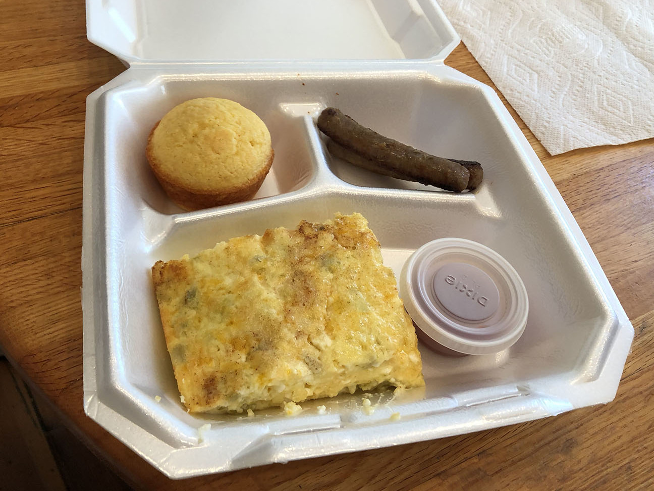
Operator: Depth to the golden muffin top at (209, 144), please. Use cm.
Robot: Approx. 27.2 centimeters
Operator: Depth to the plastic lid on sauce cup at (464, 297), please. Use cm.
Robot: Approx. 27.3 centimeters
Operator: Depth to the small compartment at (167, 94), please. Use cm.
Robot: Approx. 29.4 centimeters
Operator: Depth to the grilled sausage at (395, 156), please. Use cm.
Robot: Approx. 29.7 centimeters
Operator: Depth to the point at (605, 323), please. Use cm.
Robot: Approx. 25.1 centimeters
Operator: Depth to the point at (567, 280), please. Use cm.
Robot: Approx. 27.2 centimeters
